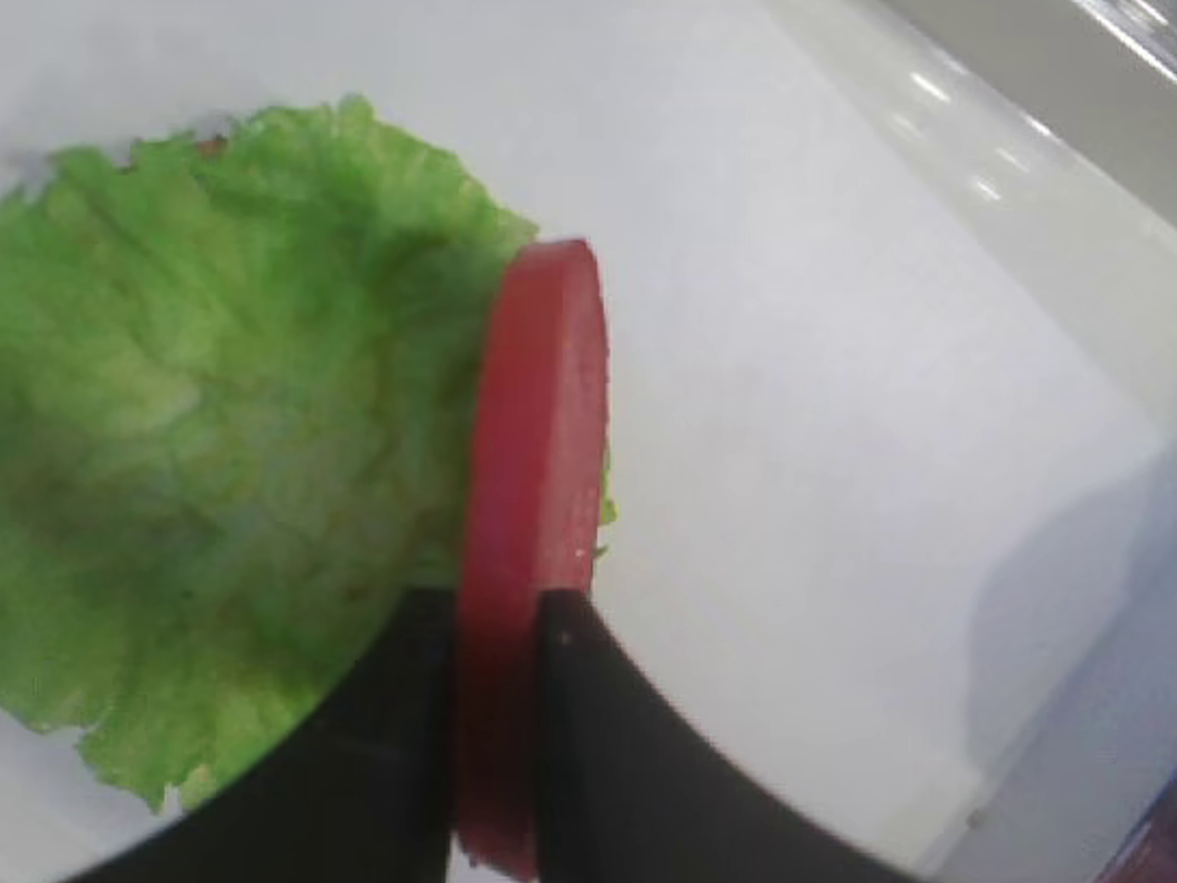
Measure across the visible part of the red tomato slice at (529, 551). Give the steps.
Physical span ≈ 7.3 cm
Edges: (498, 871), (559, 244)
Span in pixels = √((559 − 498)² + (871 − 244)²) = 630 px
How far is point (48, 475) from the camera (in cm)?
17.2
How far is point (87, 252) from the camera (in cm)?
16.3
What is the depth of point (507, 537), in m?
0.105
